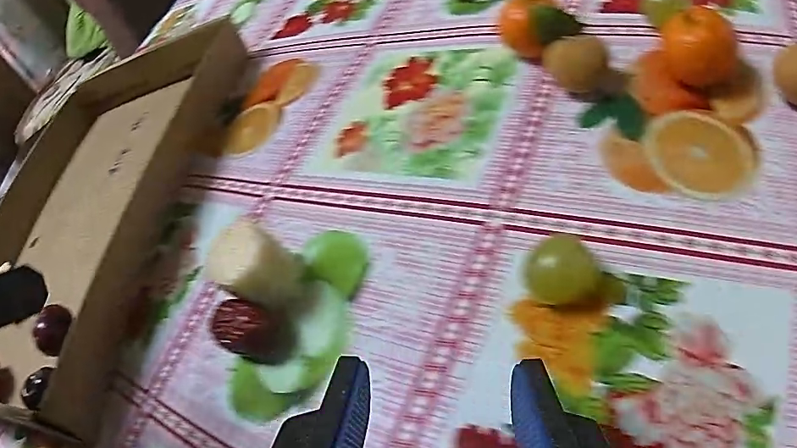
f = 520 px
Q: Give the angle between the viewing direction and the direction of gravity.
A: 45 degrees.
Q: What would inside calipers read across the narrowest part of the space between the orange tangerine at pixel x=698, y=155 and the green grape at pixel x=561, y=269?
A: 2 in.
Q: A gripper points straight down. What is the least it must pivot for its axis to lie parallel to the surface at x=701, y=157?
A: 89 degrees.
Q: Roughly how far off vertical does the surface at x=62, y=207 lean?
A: 88 degrees.
